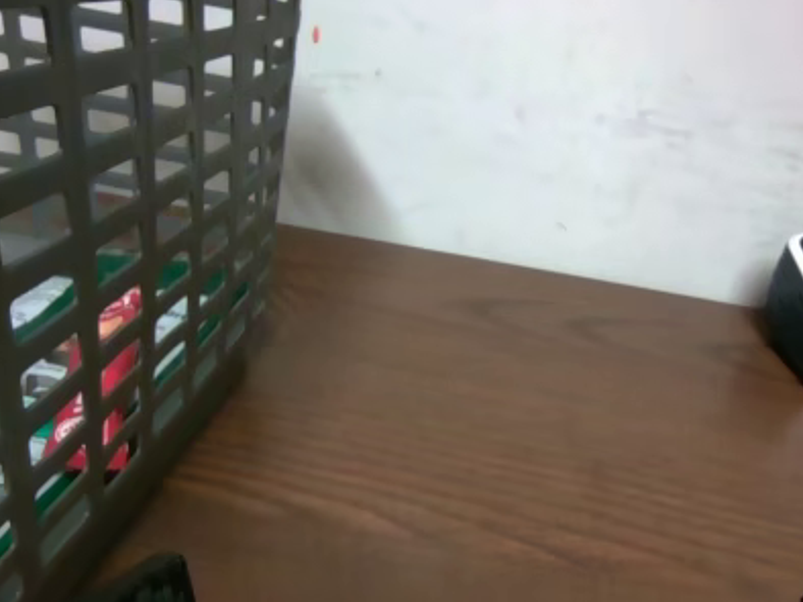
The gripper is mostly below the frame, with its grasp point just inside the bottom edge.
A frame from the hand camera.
Input: Is the grey basket seen at (62, 113) inside 30 cm of the manipulator's finger tips?
Output: Yes.
